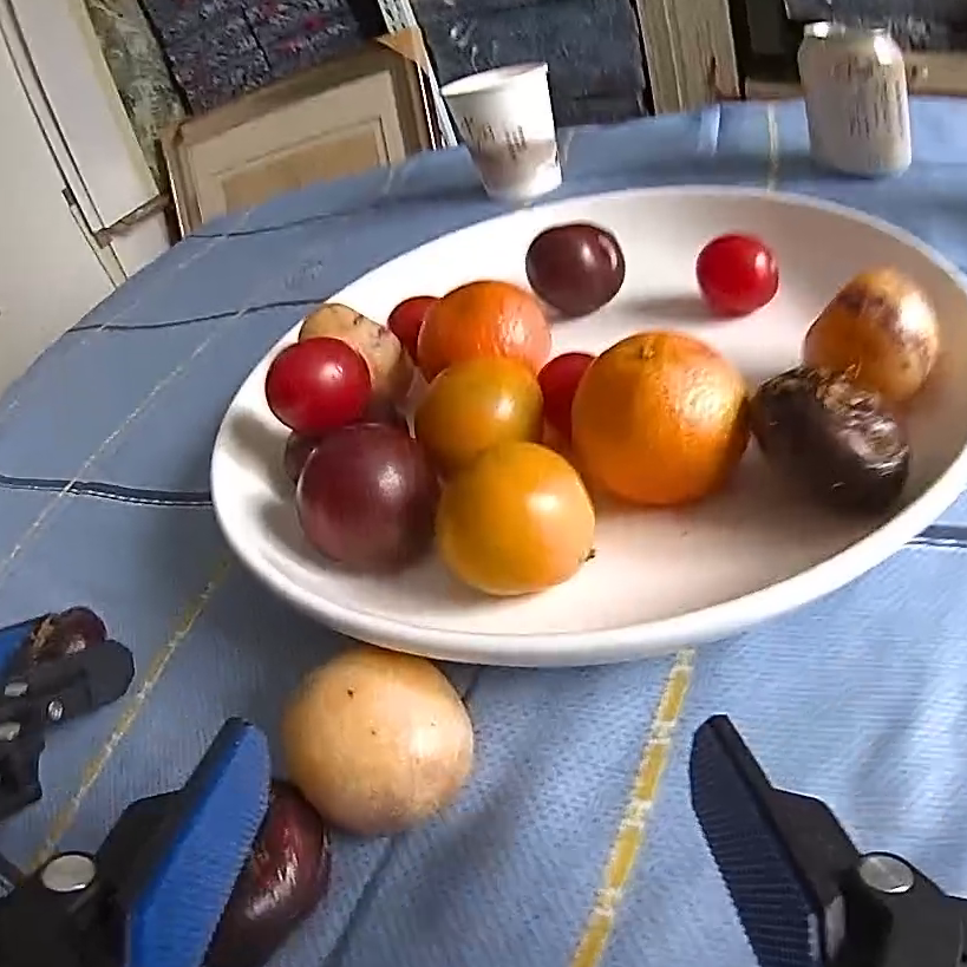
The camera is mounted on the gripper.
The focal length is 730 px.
Input: After a horizontal flip of the picture, would the small red tomato at 736,270 sit further to the right or left than the paper cup at 507,122?
Output: Left
Input: After a quarter turn clockwise, is the tan round fruit at 374,729 above or below the small red tomato at 736,270?
Output: Above
Input: Does a band rising from the image's bottom edge touch the small red tomato at 736,270 before it touches the tan round fruit at 374,729?
Output: No
